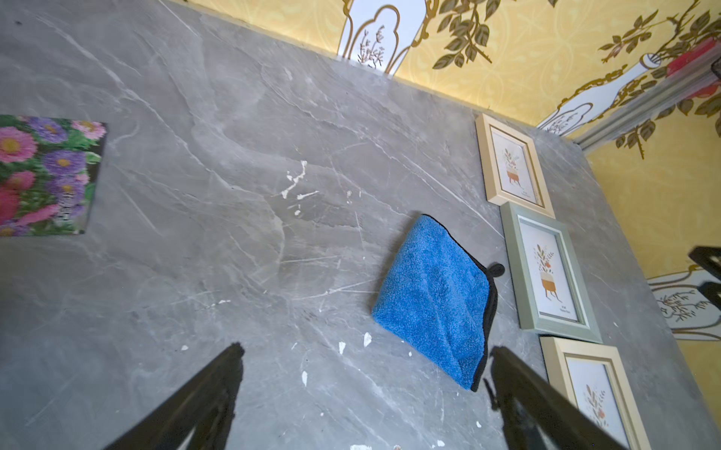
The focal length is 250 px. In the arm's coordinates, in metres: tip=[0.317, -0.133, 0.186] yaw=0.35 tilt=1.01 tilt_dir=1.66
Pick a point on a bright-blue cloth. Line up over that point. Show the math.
Bright-blue cloth: at (433, 300)
Where the gripper would land: (289, 362)
Gap right in the image ≈ 0.154 m
Gap up in the image ≈ 0.060 m
Image right, in the arm's axes = (cos(yaw), sin(yaw)) = (cos(0.35), sin(0.35)) = (0.939, 0.343)
Image up, in the arm's axes = (-sin(yaw), cos(yaw)) = (-0.343, 0.939)
Move = gap right × image right + gap up × image up = 0.154 × (0.939, 0.343) + 0.060 × (-0.343, 0.939) = (0.124, 0.109) m
New position = tip + move = (0.317, -0.133) + (0.124, 0.109) = (0.441, -0.024) m
Length of the move = √(0.124² + 0.109²) = 0.165 m
Already lined up (within 0.02 m)? 0.165 ≥ 0.02, so no
